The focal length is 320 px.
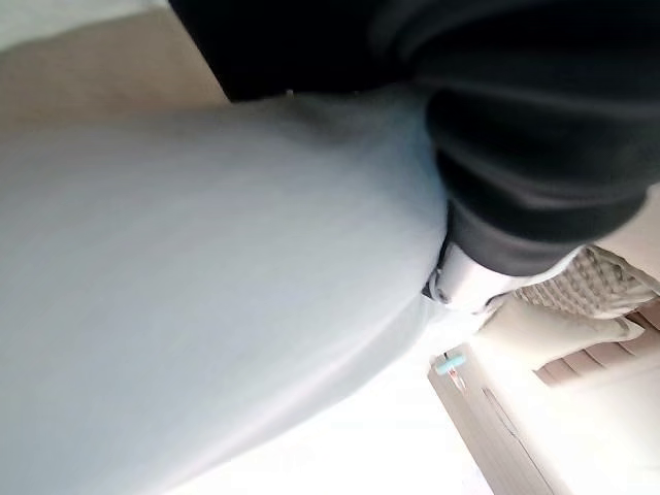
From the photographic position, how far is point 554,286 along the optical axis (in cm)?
85.5

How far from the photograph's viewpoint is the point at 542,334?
106.1 cm

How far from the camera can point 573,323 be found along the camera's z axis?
967mm

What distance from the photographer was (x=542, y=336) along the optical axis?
1066 mm

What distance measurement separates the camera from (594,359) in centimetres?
108.1

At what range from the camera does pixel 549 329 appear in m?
1.03
